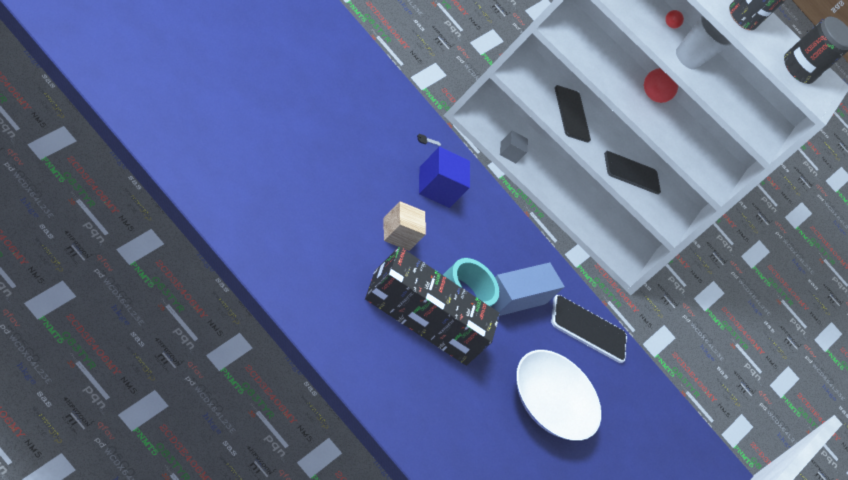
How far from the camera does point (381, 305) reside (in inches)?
141.57

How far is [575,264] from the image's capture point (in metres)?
4.99

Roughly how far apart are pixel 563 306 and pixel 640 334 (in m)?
1.15

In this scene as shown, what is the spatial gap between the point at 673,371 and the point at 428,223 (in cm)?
134.1

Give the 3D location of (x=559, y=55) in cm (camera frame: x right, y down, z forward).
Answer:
(29.0, -39.5, 482.1)

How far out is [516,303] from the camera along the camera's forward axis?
3.75 meters

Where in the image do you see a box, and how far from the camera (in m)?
(432, 306), 3.574 m

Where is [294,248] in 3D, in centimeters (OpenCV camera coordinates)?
(-20.5, 1.3, 357.0)

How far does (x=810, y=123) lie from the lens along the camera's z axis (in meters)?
4.71

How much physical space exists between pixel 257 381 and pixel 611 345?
2.427ft

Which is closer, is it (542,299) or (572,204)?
(542,299)

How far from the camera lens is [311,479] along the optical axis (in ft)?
13.71

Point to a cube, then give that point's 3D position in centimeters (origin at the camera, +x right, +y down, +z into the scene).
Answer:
(444, 177), at (3.4, -10.5, 378.8)

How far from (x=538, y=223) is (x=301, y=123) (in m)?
1.34

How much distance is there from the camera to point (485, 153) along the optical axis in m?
5.03

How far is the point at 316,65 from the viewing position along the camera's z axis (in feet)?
12.66

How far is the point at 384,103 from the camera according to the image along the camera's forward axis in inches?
153.81

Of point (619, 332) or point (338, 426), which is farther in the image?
point (338, 426)

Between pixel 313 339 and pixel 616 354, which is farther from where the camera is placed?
pixel 616 354
